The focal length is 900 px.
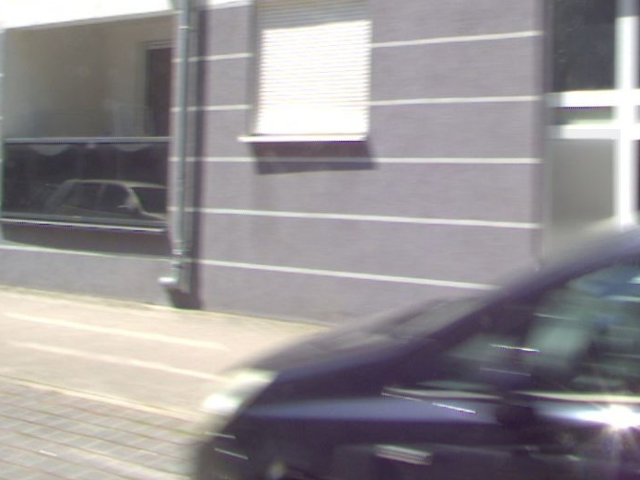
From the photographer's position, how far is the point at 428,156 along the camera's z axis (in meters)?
7.80

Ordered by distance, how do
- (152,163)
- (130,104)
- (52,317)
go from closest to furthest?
1. (52,317)
2. (152,163)
3. (130,104)

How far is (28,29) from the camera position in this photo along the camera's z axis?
11.6m

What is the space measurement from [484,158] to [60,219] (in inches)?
216

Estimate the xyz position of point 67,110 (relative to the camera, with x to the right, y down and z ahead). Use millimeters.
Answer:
(-3272, -1657, 12121)

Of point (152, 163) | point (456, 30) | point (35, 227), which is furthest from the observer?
point (35, 227)

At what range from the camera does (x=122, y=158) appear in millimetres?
10314

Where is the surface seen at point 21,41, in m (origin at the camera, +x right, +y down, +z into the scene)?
(-3.69, -2.39, 11.52)

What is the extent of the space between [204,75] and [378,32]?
2.15 m

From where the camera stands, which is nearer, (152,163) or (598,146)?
(598,146)

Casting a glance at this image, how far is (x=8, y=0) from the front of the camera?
11285 mm

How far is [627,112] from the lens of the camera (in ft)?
22.5

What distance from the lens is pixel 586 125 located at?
702 centimetres

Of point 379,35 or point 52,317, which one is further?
point 52,317

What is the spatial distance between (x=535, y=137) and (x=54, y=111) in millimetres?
7058

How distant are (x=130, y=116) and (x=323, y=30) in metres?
4.44

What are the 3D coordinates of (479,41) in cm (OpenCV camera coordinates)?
(135, -161, 746)

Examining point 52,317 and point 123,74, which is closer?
point 52,317

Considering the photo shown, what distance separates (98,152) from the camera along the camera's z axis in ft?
34.6

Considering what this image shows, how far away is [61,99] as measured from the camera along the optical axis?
1203 cm

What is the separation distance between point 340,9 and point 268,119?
130 centimetres

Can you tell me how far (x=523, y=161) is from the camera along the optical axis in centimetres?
727

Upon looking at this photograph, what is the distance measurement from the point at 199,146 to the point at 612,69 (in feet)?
14.2
